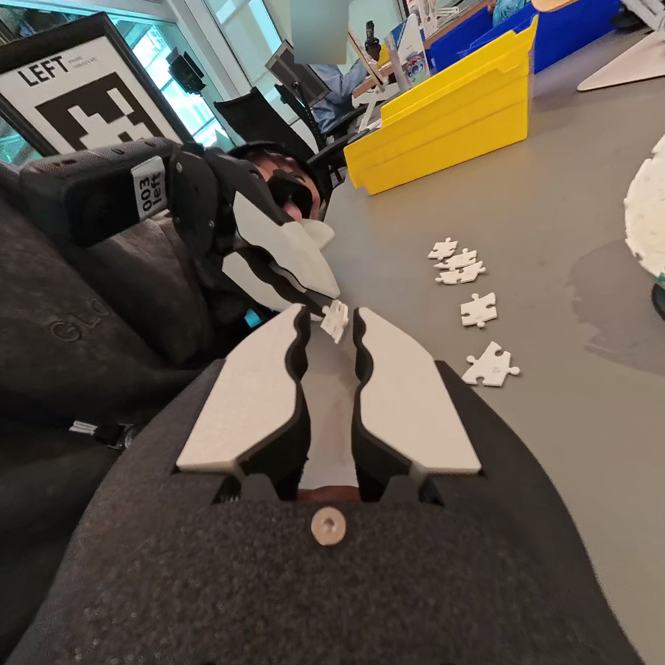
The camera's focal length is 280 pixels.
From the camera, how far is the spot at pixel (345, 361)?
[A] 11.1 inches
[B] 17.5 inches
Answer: [A] 11.1 inches
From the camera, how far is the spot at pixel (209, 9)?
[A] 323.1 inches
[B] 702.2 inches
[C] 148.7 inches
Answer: [C] 148.7 inches
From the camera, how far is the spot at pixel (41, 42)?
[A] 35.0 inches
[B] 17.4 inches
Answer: [B] 17.4 inches
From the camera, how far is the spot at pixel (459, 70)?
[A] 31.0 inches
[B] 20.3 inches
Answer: [B] 20.3 inches
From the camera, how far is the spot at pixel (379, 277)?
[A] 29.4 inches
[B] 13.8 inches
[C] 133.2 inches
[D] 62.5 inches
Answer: [B] 13.8 inches
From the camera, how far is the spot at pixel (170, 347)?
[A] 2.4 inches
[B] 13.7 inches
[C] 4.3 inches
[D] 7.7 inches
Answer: [B] 13.7 inches
